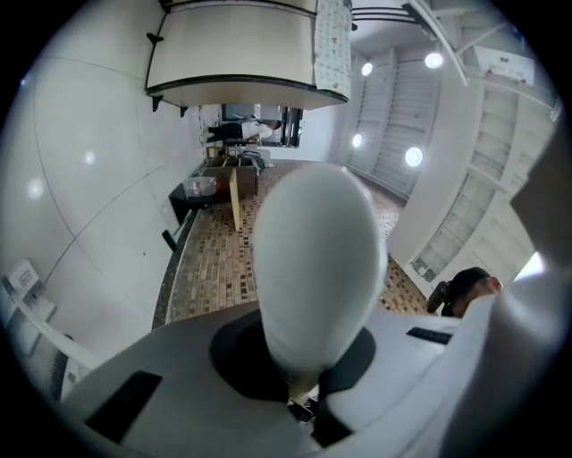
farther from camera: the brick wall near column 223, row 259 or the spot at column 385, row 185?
Comparing the spot at column 385, row 185 and the brick wall near column 223, row 259, the more distant object is the spot at column 385, row 185.

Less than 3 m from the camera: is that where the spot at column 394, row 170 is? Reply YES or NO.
NO.

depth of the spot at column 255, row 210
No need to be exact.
From the lens, the spot at column 255, row 210 is about 201 cm away.

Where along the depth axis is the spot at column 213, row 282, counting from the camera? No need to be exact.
The spot at column 213, row 282 appears at a camera distance of 102 cm.

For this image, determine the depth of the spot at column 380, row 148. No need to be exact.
The spot at column 380, row 148 is at a depth of 437 cm.

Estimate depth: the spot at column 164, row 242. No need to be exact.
Measured from the camera, the spot at column 164, row 242 is 103 cm away.

